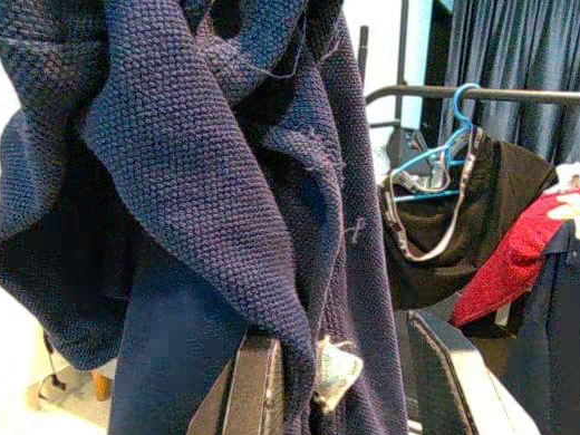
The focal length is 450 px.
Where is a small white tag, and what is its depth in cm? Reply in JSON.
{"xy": [339, 367], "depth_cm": 11.6}
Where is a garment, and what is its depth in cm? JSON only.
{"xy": [508, 177], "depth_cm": 74.8}
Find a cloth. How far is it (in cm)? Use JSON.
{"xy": [197, 125], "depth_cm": 8.3}
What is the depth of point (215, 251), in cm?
8.8
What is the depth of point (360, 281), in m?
0.135
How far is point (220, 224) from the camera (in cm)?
8.8
